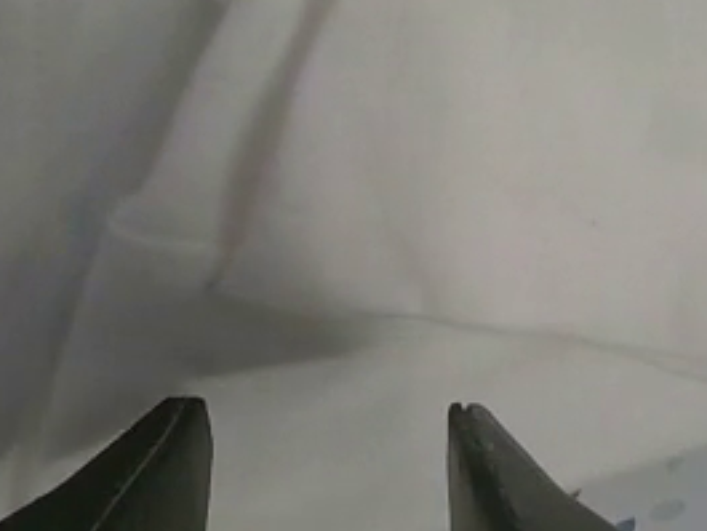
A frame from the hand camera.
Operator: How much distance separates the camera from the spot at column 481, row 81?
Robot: ~6.2 inches
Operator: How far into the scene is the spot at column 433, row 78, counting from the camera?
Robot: ~6.1 inches
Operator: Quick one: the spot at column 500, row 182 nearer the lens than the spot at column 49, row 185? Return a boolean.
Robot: False
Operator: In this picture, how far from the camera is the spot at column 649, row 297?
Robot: ~8.0 inches
